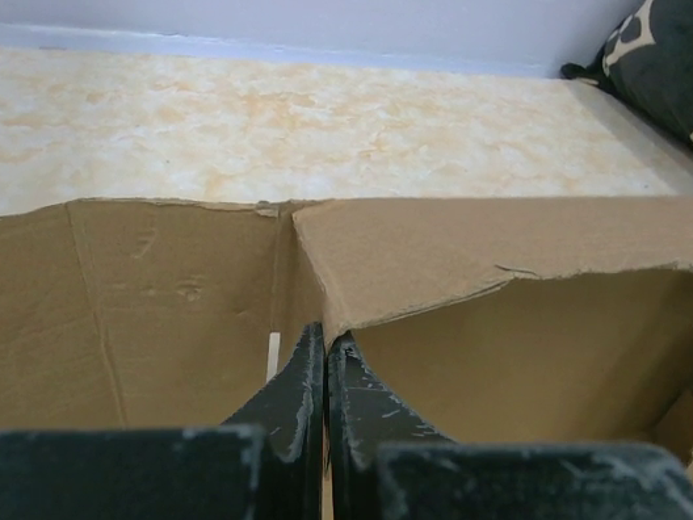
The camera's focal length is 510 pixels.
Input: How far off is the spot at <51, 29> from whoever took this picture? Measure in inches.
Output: ~21.3 in.
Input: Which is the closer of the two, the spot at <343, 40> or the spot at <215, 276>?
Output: The spot at <215, 276>.
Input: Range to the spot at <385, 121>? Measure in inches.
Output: ~21.3 in.
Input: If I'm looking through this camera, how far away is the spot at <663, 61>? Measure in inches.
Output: ~22.8 in.
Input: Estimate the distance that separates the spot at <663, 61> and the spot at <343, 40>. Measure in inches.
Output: ~14.2 in.
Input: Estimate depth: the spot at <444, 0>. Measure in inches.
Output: ~24.2 in.
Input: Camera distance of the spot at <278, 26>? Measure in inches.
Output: ~23.5 in.
